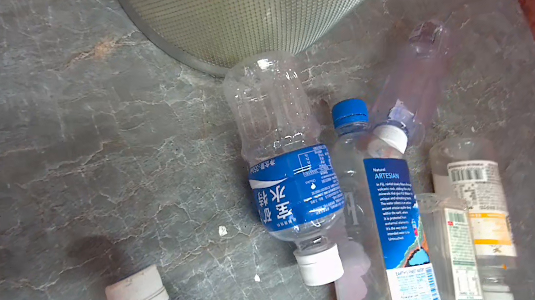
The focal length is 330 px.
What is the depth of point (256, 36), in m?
0.242
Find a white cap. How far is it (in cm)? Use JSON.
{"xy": [136, 295], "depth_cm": 17.6}
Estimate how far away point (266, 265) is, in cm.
26.0
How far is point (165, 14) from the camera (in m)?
0.241
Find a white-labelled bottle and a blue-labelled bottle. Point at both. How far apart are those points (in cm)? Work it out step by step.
White-labelled bottle: at (462, 158), depth ≈ 32.8 cm
Blue-labelled bottle: at (291, 174), depth ≈ 22.4 cm
Offset in the image plane ≈ 18.9 cm
Depth offset = 32.8 − 22.4 = 10.4 cm
Distance = √(offset in the image plane² + depth offset²) = √(18.9² + 10.4²) = 21.6 cm
